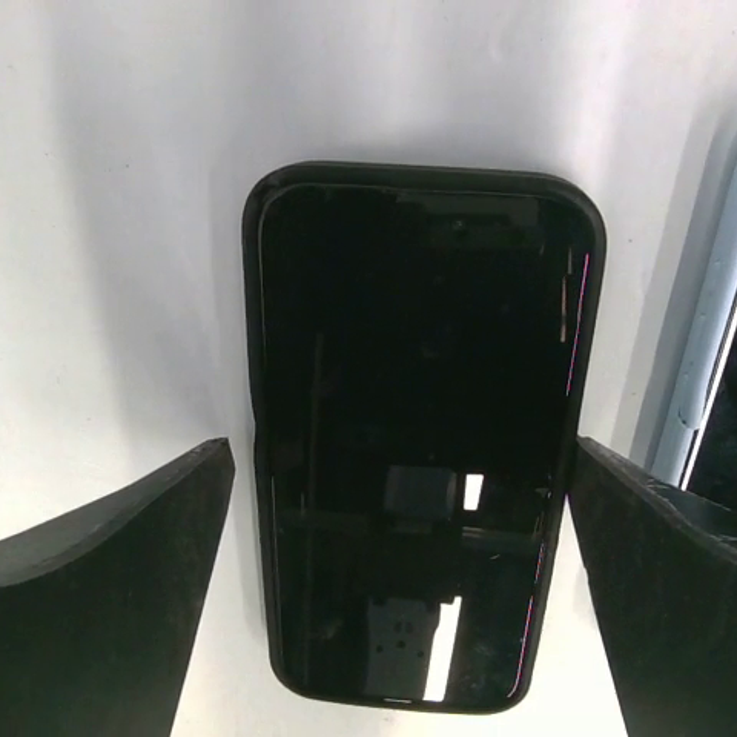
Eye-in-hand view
How wide is the black phone near (421, 300) where the fingers would close on it?
About 3.0 inches.

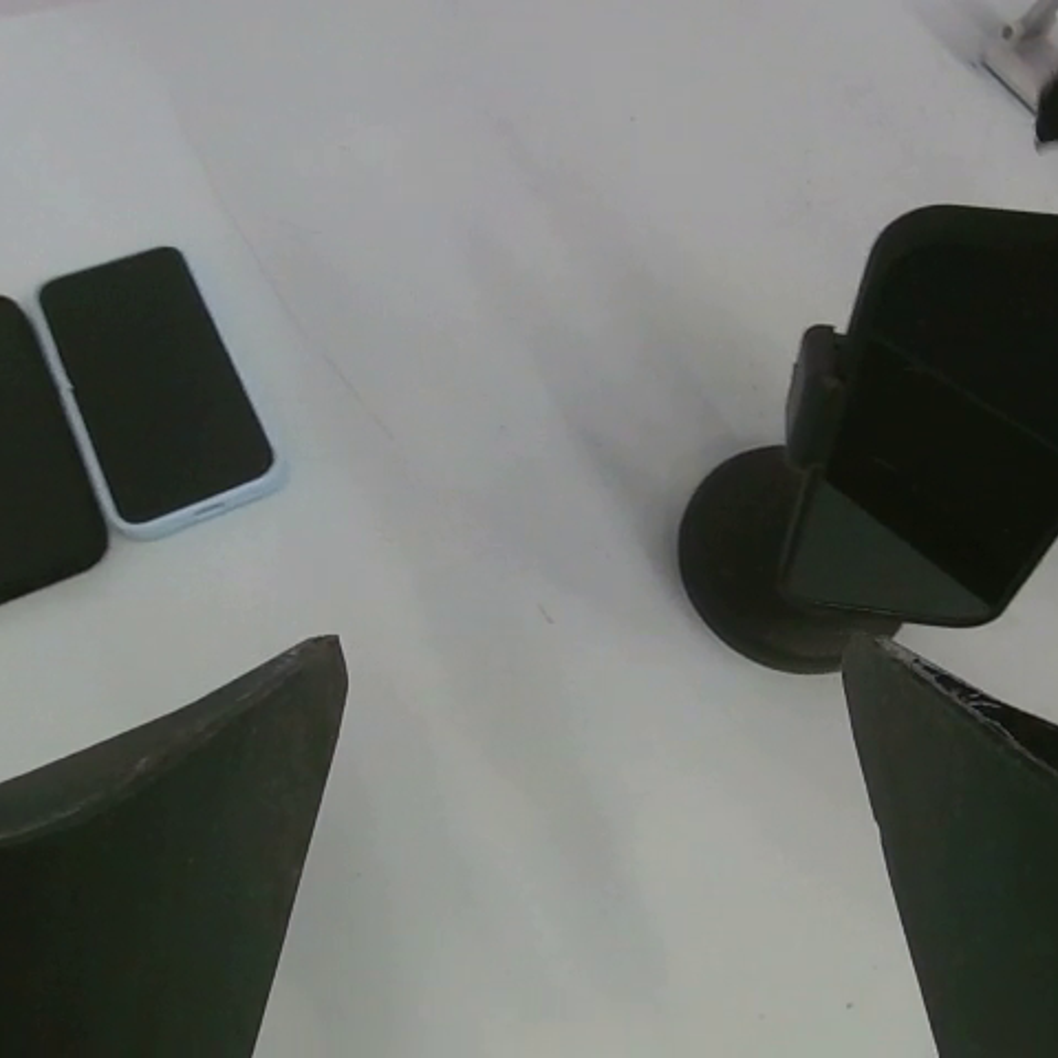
How wide is the phone near (177, 446) where the fingers would close on it?
About 2.8 inches.

